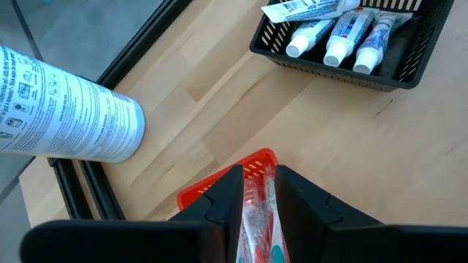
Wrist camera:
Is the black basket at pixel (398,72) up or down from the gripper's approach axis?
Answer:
up
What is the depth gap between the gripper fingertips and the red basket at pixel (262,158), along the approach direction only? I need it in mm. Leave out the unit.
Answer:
105
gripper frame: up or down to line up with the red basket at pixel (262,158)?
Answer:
down
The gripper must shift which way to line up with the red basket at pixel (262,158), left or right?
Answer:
right
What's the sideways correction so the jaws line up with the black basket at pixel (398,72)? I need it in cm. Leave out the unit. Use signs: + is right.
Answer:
15.0
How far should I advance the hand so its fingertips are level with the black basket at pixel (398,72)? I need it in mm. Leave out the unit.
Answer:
142
